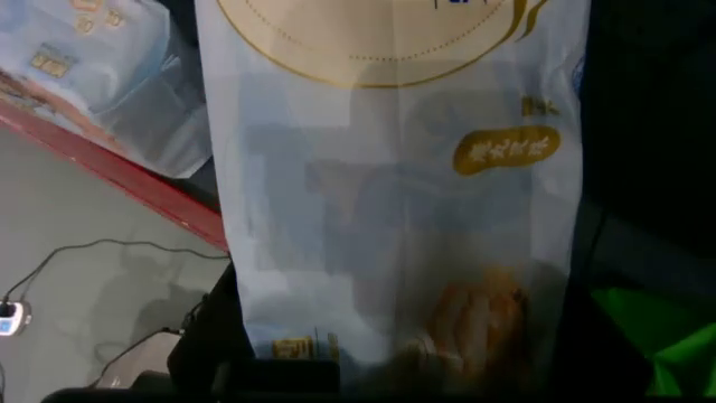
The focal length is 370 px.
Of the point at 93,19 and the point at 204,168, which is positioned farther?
the point at 204,168

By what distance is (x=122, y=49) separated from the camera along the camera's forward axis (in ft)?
0.55

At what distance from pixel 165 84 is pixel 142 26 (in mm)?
27

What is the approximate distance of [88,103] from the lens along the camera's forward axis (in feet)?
0.53

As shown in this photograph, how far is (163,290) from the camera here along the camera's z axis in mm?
1083

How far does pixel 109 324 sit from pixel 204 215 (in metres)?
1.06

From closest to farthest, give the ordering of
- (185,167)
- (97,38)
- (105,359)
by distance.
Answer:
(97,38) → (185,167) → (105,359)

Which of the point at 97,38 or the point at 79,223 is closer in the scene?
the point at 97,38

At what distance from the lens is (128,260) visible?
3.582ft

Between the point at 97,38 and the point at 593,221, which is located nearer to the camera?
the point at 97,38

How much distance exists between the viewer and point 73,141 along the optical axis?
291mm

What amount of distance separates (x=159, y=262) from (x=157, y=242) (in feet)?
0.20

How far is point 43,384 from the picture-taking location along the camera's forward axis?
1.03m

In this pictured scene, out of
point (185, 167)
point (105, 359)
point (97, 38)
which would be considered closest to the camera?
point (97, 38)

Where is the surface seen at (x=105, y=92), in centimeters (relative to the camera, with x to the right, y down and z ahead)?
(-11.1, -4.9, 16.2)

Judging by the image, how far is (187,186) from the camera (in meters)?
0.27

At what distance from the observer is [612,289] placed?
0.24m

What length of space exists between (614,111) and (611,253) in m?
0.11

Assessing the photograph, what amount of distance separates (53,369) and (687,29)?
1.48m

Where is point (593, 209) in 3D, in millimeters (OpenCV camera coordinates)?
(173, 6, 267)

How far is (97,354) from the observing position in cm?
105.1

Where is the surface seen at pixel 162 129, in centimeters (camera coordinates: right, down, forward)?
(-10.5, -4.0, 20.0)

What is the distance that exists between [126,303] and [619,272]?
120.7 cm
